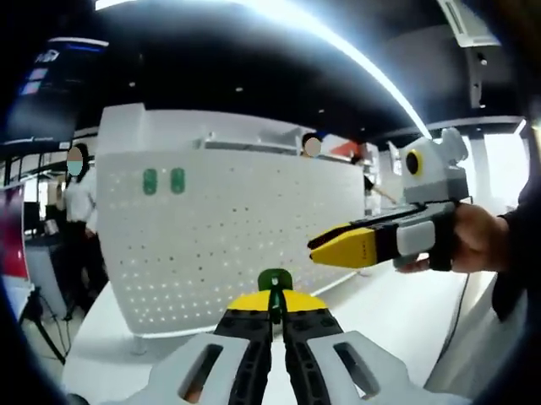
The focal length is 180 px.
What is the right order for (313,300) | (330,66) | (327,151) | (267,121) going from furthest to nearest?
1. (327,151)
2. (267,121)
3. (330,66)
4. (313,300)

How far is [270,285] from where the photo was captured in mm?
117

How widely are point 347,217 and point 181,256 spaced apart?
18.04 inches

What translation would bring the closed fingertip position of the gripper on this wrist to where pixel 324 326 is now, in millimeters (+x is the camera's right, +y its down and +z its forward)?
(24, 0, -63)

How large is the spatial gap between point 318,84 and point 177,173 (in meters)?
2.85

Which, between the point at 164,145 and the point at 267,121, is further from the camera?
the point at 267,121

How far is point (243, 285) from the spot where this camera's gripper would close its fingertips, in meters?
0.26

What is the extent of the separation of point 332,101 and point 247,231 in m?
3.22

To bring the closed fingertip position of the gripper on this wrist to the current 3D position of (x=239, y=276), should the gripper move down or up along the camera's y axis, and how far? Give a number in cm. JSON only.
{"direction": "down", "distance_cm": 9.3}

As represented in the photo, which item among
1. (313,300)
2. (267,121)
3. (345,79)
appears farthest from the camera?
(267,121)

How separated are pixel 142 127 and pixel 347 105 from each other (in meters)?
3.55

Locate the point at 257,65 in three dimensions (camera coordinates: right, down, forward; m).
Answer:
(-0.217, -1.845, 1.820)

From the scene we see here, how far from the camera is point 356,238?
11.9cm

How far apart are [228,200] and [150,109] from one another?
2.96 meters

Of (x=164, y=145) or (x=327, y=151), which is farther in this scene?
(x=327, y=151)

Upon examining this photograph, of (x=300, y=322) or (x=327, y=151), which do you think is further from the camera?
(x=327, y=151)

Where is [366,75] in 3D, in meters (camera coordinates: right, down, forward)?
(1.463, -2.066, 2.000)

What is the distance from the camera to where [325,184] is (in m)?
0.46

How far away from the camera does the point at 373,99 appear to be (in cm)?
259.8

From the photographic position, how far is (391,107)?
2.77 m

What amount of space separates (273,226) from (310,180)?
14.8 cm

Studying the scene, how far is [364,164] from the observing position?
4.14 meters

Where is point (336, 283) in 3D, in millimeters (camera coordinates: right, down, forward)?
(192, 241, 495)

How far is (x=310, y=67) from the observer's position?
1916 millimetres

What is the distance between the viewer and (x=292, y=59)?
1.77 metres

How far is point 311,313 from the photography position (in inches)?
2.93

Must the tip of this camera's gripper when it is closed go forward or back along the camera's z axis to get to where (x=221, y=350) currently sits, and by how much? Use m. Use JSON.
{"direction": "back", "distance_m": 0.076}
